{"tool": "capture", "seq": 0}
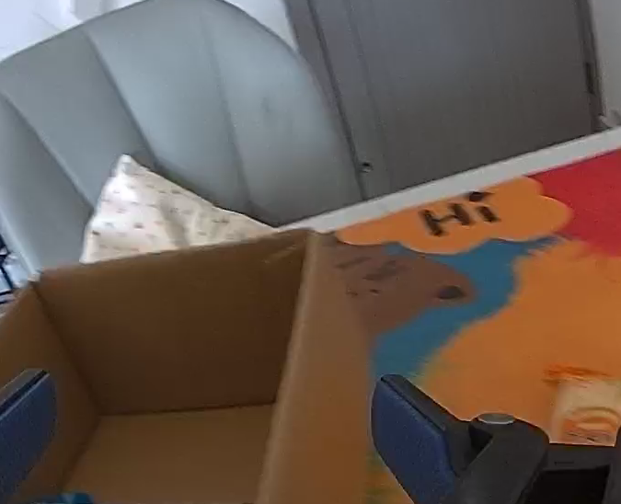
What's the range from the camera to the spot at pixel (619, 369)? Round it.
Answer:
0.32 m
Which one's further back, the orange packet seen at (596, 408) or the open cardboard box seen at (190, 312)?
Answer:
The open cardboard box
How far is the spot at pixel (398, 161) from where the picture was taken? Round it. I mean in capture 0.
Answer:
2.07 m
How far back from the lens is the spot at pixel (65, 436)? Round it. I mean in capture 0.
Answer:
0.34 m
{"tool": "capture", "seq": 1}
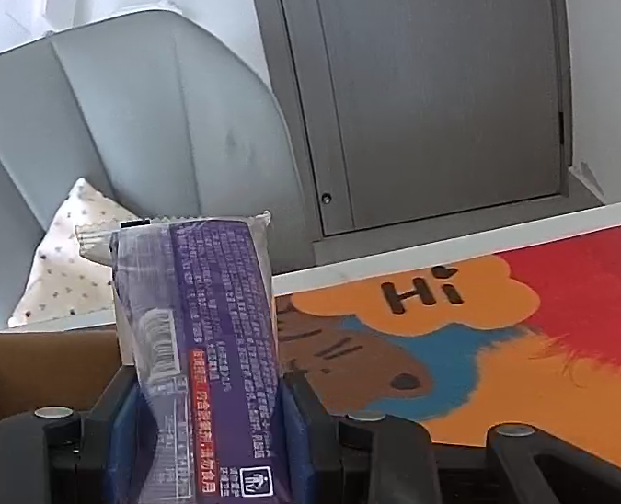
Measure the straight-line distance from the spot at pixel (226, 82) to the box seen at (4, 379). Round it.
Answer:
0.66 m
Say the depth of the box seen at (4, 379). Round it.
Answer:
0.30 m
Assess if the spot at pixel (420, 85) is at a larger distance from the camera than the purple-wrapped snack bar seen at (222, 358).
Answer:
Yes
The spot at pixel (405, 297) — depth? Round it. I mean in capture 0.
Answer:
0.43 m
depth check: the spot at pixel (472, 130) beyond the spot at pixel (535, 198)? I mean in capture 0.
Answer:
Yes
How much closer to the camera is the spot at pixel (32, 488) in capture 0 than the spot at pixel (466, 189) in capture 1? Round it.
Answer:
1.79 m
